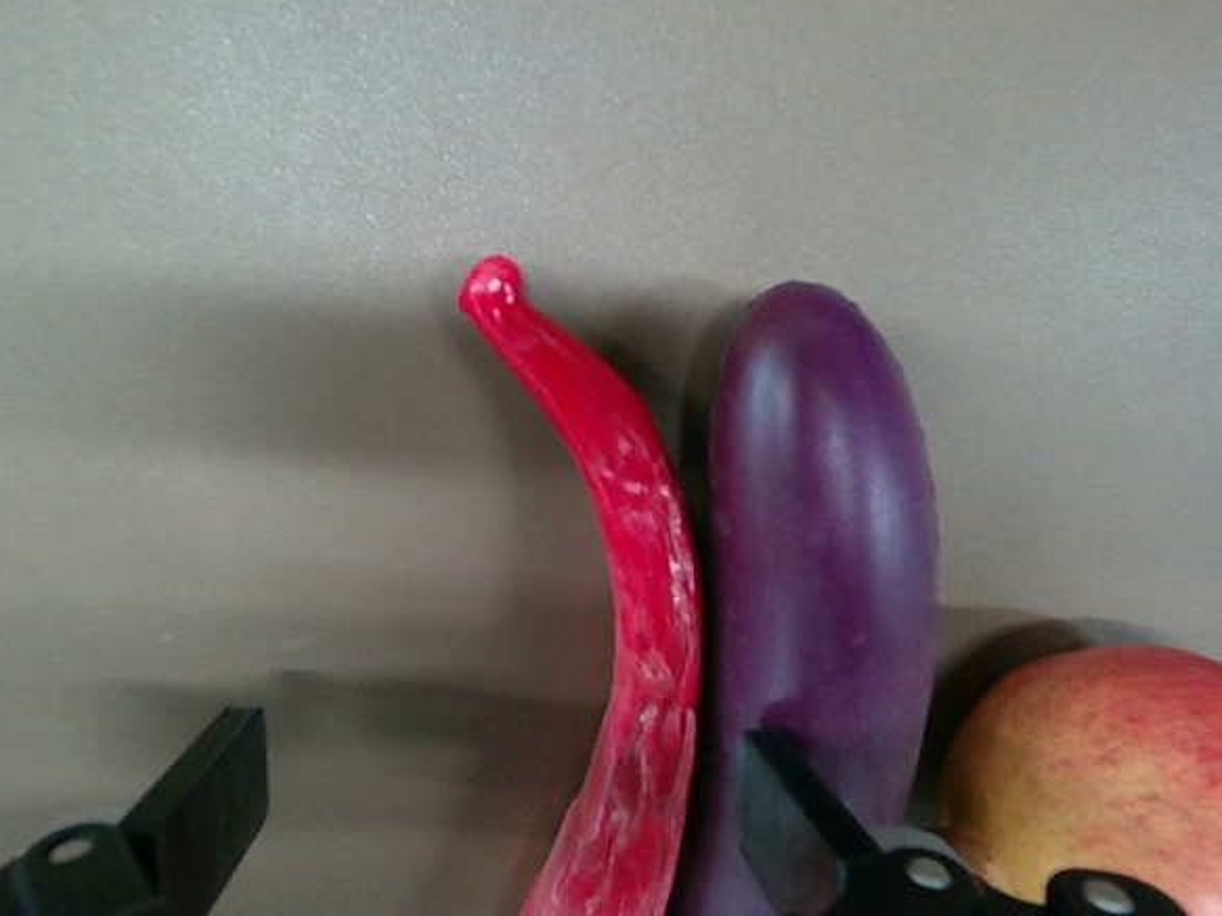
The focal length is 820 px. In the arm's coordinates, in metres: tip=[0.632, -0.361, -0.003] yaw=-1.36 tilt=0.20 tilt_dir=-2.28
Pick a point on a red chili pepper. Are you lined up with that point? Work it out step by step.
Red chili pepper: pixel (615, 854)
Going straight down, the gripper lands at: (505, 715)
Gap right in the picture ≈ 0.018 m
Gap up in the picture ≈ -0.014 m
Picture right, in the arm's axes = (cos(yaw), sin(yaw)) = (cos(-1.36), sin(-1.36)) = (0.209, -0.978)
Picture up, in the arm's axes = (-sin(yaw), cos(yaw)) = (0.978, 0.209)
Move = gap right × picture right + gap up × picture up = 0.018 × (0.209, -0.978) + (-0.014) × (0.978, 0.209) = (-0.010, -0.021) m
New position = tip + move = (0.632, -0.361) + (-0.010, -0.021) = (0.622, -0.382) m
Distance to move = √((-0.010)² + (-0.021)²) = 0.023 m
Lined up (within 0.02 m)? 0.023 ≥ 0.02, so no
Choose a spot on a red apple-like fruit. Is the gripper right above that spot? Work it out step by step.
Red apple-like fruit: pixel (1084, 764)
Going straight down, the gripper lands at: (505, 715)
Gap right in the picture ≈ 0.101 m
Gap up in the picture ≈ 0.004 m
Picture right, in the arm's axes = (cos(yaw), sin(yaw)) = (cos(-1.36), sin(-1.36)) = (0.209, -0.978)
Picture up, in the arm's axes = (-sin(yaw), cos(yaw)) = (0.978, 0.209)
Move = gap right × picture right + gap up × picture up = 0.101 × (0.209, -0.978) + 0.004 × (0.978, 0.209) = (0.025, -0.098) m
New position = tip + move = (0.632, -0.361) + (0.025, -0.098) = (0.657, -0.459) m
Distance to move = √(0.025² + (-0.098)²) = 0.101 m
Lined up (within 0.02 m)? 0.101 ≥ 0.02, so no
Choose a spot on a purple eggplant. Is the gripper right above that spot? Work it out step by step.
Purple eggplant: pixel (824, 518)
Going straight down, the gripper lands at: (505, 715)
Gap right in the picture ≈ 0.053 m
Gap up in the picture ≈ 0.051 m
Picture right, in the arm's axes = (cos(yaw), sin(yaw)) = (cos(-1.36), sin(-1.36)) = (0.209, -0.978)
Picture up, in the arm's axes = (-sin(yaw), cos(yaw)) = (0.978, 0.209)
Move = gap right × picture right + gap up × picture up = 0.053 × (0.209, -0.978) + 0.051 × (0.978, 0.209) = (0.061, -0.041) m
New position = tip + move = (0.632, -0.361) + (0.061, -0.041) = (0.693, -0.402) m
Distance to move = √(0.061² + (-0.041)²) = 0.073 m
Lined up (within 0.02 m)? 0.073 ≥ 0.02, so no
